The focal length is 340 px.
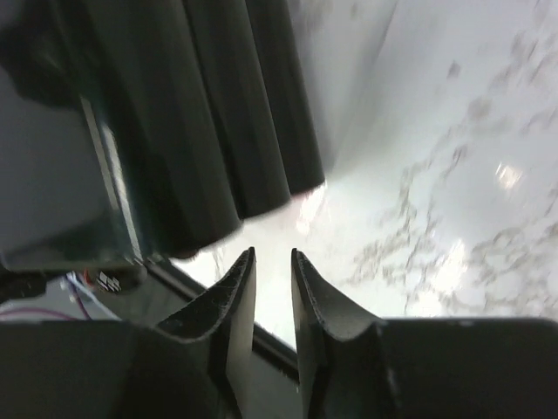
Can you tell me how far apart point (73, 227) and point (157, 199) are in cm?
5.6

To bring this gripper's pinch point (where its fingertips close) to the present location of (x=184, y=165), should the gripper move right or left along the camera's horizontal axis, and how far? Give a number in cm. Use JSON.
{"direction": "left", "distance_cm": 3.9}

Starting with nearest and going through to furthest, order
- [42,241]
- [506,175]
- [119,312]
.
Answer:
[42,241] < [506,175] < [119,312]

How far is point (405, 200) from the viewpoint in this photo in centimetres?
26.9

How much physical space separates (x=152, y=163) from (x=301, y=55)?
0.19 meters

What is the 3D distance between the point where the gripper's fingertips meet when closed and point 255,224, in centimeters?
20.2

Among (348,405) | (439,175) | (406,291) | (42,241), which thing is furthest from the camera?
(406,291)

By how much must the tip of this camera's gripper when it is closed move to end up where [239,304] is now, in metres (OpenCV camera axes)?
(-0.009, 0.007, -0.050)

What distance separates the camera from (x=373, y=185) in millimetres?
278

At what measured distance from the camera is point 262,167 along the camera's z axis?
0.19 m

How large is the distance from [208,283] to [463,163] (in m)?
0.30

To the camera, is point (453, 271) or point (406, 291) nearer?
point (453, 271)

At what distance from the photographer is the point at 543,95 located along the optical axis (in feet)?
0.69

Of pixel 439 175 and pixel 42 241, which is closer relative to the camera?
pixel 42 241

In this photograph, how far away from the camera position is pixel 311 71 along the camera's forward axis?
278mm

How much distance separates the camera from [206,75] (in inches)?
6.57

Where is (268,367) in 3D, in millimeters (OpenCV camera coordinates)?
(-10, 182, 393)

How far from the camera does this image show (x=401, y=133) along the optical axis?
257 mm

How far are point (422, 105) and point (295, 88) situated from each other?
0.09 m

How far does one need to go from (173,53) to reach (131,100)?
0.03m

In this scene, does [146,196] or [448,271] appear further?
[448,271]

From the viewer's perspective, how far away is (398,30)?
9.43 inches

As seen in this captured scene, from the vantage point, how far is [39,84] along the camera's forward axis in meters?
0.15

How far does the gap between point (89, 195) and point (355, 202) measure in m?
0.20

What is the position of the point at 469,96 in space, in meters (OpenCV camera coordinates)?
(0.130, -0.077, 0.229)

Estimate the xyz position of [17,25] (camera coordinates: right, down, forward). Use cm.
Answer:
(-11.0, -7.8, 14.3)

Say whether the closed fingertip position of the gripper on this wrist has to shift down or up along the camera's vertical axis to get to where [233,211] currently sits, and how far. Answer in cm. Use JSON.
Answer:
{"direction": "up", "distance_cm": 2.0}
